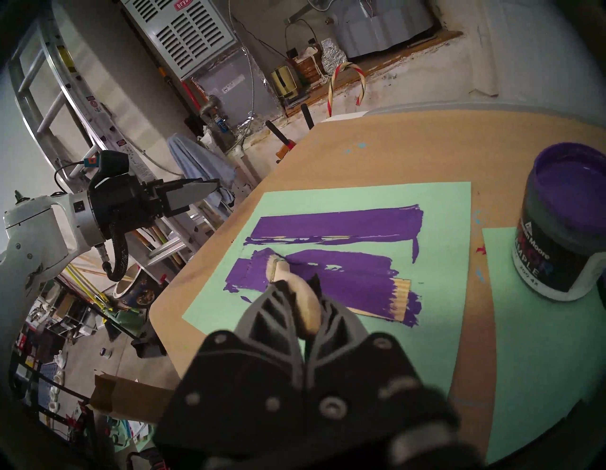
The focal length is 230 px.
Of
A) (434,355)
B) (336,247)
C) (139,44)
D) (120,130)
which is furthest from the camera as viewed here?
(139,44)

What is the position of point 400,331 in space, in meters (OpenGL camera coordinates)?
(0.071, -0.073, -0.156)

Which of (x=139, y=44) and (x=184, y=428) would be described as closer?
(x=184, y=428)

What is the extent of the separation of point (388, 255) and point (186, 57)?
1326 mm

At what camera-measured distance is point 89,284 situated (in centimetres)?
172.7

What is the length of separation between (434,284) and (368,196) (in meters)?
0.127

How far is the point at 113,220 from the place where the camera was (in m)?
0.265

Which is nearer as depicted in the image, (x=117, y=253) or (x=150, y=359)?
(x=117, y=253)

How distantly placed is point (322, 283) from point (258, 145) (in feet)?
4.144

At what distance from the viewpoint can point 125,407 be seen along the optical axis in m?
0.711

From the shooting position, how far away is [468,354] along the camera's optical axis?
12.6cm

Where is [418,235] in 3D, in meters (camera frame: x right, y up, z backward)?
(0.105, -0.005, -0.199)

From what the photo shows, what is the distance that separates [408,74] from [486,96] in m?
0.520

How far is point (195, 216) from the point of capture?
1.229 metres

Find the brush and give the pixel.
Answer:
(307,309)

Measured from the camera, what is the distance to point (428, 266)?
17.6cm

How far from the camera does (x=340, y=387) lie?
0.056 m

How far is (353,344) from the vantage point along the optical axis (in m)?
0.074
